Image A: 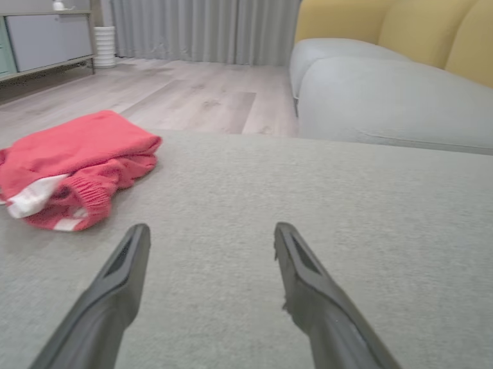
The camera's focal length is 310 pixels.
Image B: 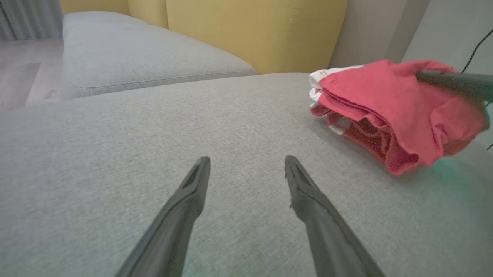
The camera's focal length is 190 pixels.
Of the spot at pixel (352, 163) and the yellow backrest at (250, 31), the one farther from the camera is the yellow backrest at (250, 31).
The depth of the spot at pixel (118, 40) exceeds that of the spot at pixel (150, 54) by 4.1 inches.
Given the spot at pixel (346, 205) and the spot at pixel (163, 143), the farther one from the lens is the spot at pixel (163, 143).
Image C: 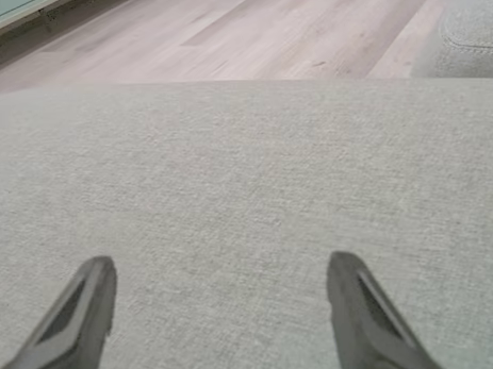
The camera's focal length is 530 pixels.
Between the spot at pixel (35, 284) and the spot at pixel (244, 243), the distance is 3.7 inches.
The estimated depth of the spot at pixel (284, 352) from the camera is 6.4 inches.
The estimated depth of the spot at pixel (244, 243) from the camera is 8.4 inches.
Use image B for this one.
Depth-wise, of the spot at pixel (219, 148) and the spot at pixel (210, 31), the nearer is the spot at pixel (219, 148).
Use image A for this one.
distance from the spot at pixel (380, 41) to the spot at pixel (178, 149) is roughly 100.9 inches
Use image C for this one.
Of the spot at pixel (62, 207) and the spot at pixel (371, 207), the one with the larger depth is the spot at pixel (62, 207).
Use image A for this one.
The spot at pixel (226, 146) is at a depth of 16.0 inches.
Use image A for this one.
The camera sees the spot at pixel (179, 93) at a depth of 87.6 inches.
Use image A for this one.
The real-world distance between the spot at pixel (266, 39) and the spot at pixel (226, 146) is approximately 133.7 inches.
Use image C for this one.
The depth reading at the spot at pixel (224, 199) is 9.6 inches.
